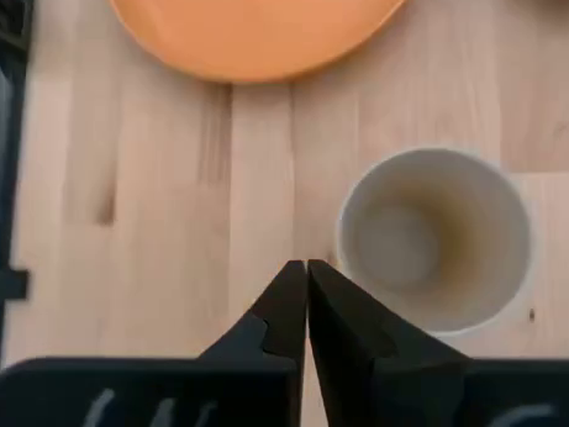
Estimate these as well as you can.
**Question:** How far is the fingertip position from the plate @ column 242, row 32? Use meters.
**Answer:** About 0.23 meters

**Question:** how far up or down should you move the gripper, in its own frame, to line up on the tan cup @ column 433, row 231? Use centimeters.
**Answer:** Down by 5 centimeters

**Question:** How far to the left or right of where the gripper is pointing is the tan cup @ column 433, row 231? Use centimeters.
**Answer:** Right by 10 centimeters

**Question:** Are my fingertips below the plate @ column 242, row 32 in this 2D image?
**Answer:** Yes

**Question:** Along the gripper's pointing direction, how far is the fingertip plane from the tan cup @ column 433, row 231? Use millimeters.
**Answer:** About 133 millimeters

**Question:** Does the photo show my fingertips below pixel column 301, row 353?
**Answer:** No

